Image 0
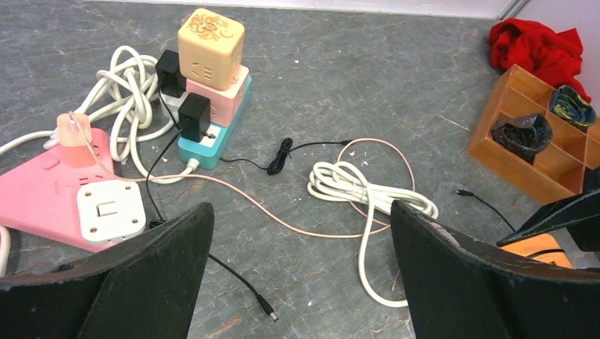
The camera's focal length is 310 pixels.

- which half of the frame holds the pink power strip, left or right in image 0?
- Left.
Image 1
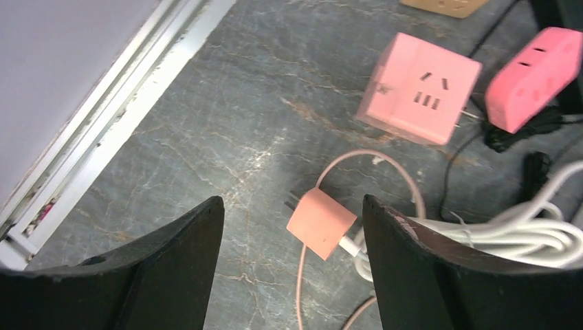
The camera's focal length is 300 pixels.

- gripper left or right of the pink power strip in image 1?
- Left.
